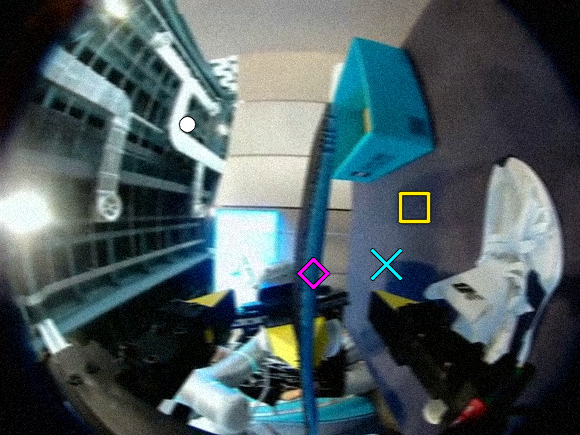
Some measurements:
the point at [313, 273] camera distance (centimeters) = 6.3
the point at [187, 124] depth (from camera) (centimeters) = 448.0
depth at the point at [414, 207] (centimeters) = 36.9
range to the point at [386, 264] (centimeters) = 49.5
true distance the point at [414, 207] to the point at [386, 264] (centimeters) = 20.0
